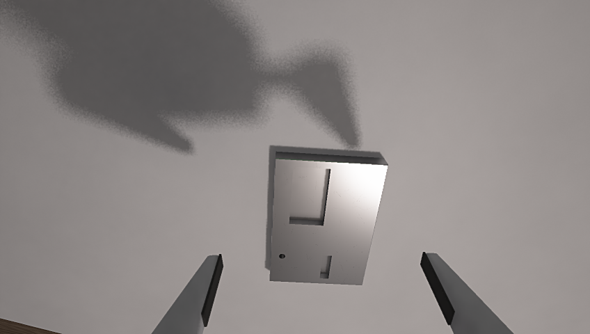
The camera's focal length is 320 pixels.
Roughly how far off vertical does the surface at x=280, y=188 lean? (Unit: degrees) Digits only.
90
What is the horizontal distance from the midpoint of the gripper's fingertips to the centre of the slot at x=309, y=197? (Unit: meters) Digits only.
0.004
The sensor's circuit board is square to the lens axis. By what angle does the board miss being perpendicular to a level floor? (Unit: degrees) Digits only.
64
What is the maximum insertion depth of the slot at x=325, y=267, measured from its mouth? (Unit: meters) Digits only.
0.005
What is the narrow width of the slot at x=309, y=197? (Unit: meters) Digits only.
0.025
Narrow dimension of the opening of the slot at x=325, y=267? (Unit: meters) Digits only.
0.007
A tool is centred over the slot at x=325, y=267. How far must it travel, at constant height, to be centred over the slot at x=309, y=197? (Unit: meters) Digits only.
0.064
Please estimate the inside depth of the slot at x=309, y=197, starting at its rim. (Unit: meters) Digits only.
0.006
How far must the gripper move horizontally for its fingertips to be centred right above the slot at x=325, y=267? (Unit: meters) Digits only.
0.065
